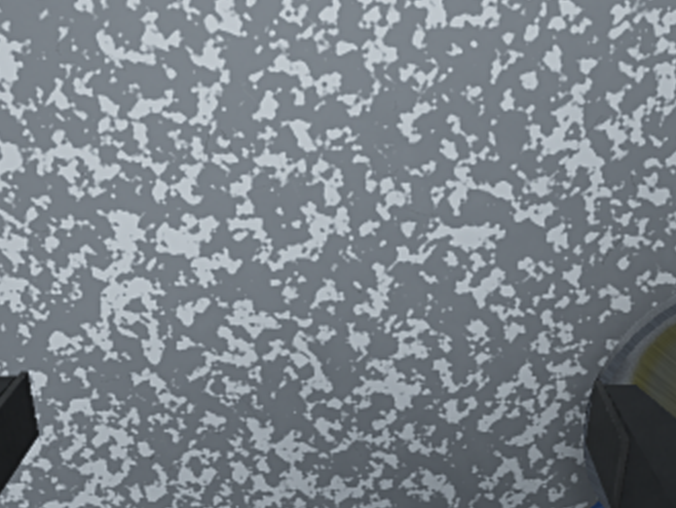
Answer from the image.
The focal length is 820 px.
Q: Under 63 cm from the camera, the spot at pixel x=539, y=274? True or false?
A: true
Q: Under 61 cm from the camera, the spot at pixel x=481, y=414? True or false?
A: true
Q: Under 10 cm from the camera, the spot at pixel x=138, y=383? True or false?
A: false
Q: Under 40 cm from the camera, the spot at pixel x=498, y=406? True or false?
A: true
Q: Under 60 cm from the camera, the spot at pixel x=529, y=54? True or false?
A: true
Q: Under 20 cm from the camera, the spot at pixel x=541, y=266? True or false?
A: false
